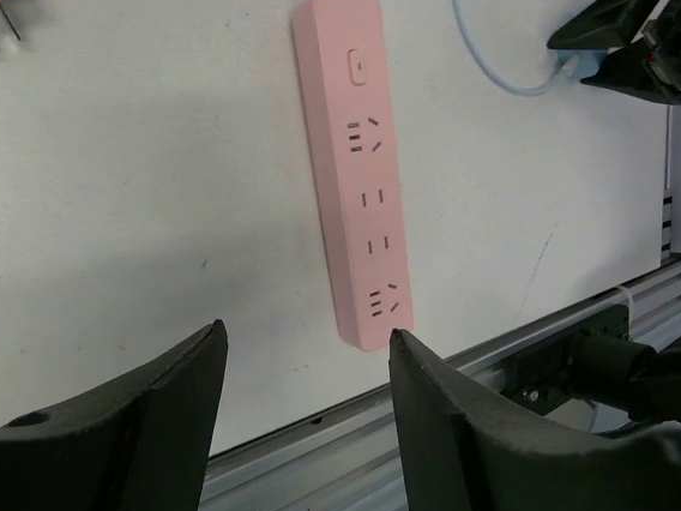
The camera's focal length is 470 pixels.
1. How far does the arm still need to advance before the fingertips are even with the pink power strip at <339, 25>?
18.0 cm
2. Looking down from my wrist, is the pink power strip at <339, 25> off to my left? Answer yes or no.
No
